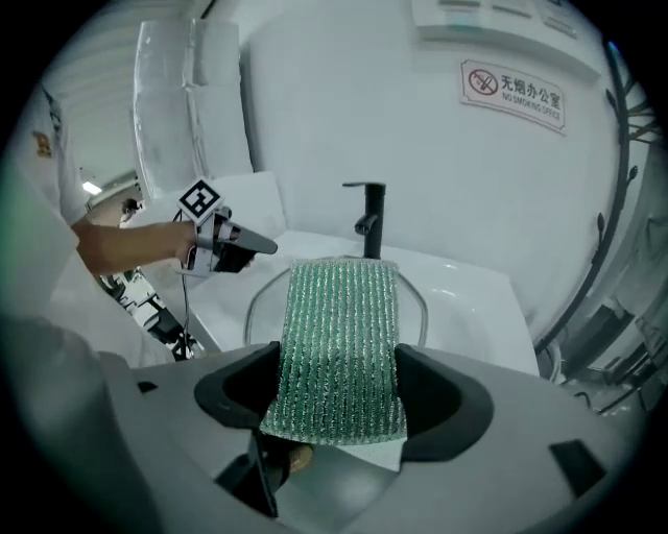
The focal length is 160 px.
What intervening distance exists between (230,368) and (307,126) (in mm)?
577

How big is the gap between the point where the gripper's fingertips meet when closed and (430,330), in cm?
22.5

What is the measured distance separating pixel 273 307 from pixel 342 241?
27.9cm

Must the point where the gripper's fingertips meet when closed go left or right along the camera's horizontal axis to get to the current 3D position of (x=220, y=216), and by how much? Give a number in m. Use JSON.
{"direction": "left", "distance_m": 0.177}

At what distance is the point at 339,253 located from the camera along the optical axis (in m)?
0.430

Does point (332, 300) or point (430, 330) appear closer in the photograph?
point (332, 300)

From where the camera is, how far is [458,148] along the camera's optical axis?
23.9 cm

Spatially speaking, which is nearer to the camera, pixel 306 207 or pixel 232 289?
pixel 232 289

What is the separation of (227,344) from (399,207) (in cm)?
47.9

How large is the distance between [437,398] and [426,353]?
0.074 ft

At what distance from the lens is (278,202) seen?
1.845 feet

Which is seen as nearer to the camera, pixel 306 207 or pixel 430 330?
pixel 430 330

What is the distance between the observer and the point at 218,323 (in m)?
0.254

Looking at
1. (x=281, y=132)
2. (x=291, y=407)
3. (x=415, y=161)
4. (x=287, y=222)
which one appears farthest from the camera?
(x=287, y=222)

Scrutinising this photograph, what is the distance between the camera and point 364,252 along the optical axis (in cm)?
38.3

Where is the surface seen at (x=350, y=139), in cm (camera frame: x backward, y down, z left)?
(-35.5, -34.5, -3.8)

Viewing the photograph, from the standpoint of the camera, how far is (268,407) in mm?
65

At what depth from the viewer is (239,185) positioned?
1.401 feet

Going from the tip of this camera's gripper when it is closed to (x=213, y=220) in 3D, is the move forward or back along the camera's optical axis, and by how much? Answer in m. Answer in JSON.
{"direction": "forward", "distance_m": 0.096}

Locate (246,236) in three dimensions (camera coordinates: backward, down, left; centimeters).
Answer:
(-24.8, -5.4, 15.4)

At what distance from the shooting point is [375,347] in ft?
0.266

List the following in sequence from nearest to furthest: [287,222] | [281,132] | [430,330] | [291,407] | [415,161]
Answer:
[291,407]
[430,330]
[415,161]
[281,132]
[287,222]

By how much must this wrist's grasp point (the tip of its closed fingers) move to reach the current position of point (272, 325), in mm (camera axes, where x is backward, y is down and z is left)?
(-159, 54, 108)

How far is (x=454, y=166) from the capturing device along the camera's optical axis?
263 millimetres

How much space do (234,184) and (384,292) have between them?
54.7 cm

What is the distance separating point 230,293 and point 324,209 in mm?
375

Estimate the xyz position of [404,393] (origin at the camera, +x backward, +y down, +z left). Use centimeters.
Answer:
(-6.5, 6.6, -3.6)
